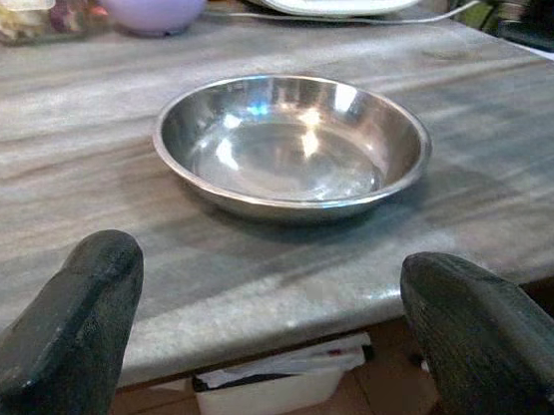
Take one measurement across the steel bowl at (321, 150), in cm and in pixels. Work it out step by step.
Real span ≈ 15.0 cm
Opposite edges: (153, 142), (429, 156)
Apparent span = √((429 − 153)² + (156 − 142)²) = 276 px
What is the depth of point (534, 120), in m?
0.301
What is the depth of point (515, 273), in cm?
18.7
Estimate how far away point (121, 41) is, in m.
0.410
